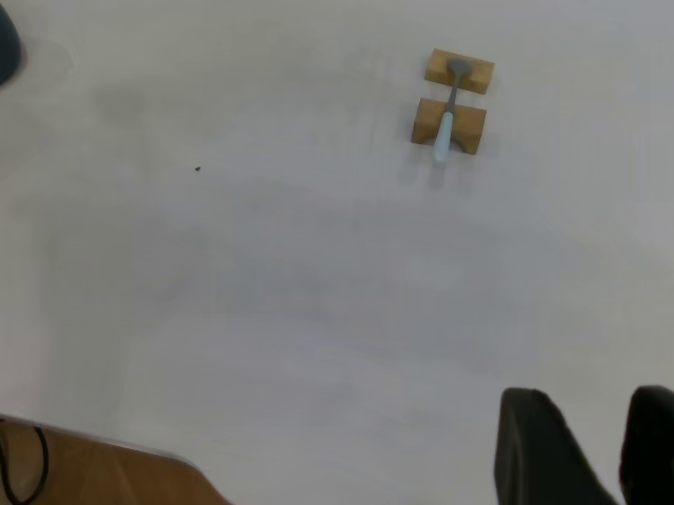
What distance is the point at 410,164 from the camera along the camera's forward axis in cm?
56.9

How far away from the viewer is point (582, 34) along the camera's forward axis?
64.9 cm

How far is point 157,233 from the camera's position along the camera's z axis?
52.9cm

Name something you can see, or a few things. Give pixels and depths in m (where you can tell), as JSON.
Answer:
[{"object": "spoon", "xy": [448, 120], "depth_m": 0.550}, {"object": "black cable", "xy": [45, 463]}]

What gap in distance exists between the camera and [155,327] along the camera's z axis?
49.1 centimetres

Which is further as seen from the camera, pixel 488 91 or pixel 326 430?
pixel 488 91

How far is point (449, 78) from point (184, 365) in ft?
1.17

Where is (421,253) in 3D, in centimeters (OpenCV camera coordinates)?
(7.4, -0.4, 52.8)

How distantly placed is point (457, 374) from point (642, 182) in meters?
0.25

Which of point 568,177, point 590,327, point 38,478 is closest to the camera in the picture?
point 38,478

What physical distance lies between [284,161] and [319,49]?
13.7 centimetres

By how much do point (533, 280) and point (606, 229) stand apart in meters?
0.08

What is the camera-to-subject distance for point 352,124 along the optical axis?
587 mm

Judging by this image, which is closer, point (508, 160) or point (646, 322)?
point (646, 322)

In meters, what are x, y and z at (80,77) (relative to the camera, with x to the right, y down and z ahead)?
(-0.235, -0.169, 0.602)

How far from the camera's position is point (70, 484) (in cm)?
44.2

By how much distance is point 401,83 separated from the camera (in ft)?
2.00

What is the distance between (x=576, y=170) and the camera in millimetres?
570
